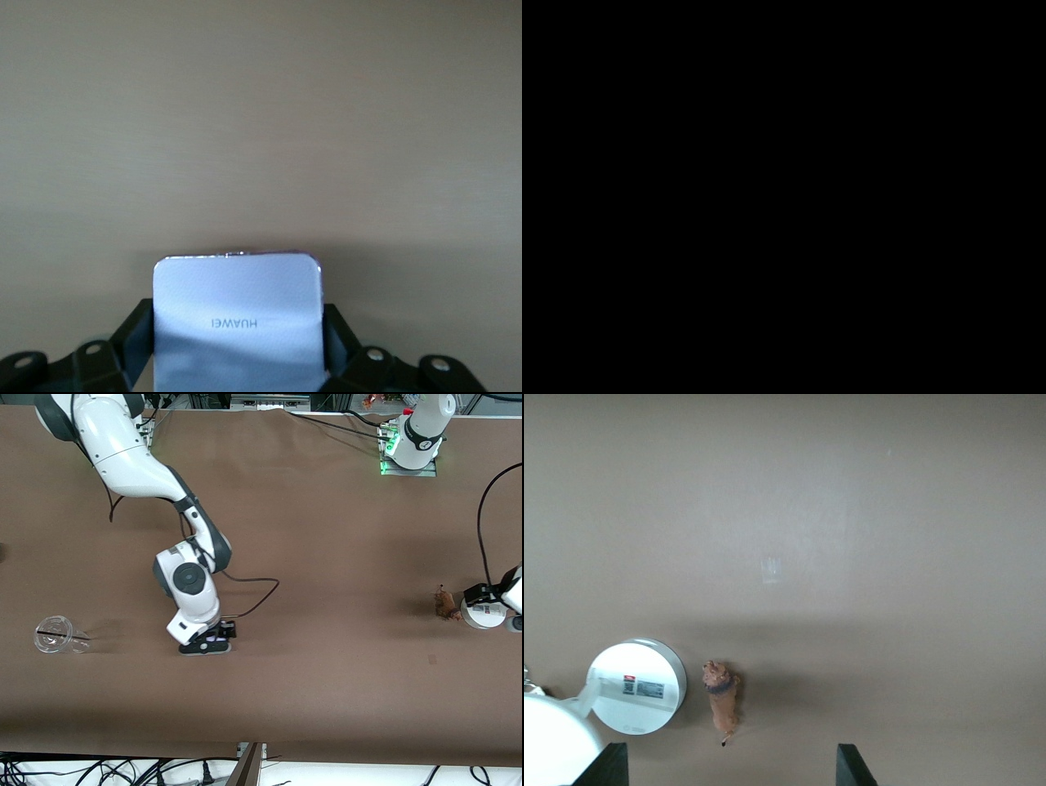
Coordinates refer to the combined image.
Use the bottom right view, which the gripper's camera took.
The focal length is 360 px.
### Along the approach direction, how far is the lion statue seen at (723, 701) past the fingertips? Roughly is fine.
about 241 millimetres

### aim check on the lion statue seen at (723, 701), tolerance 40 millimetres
no

